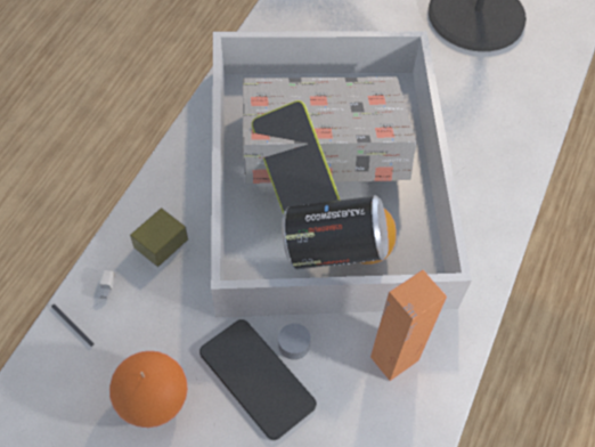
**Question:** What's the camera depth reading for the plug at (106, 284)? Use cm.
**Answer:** About 91.8 cm

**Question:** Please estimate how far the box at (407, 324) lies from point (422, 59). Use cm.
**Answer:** About 46.4 cm

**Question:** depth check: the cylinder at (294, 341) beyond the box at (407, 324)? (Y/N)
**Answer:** Y

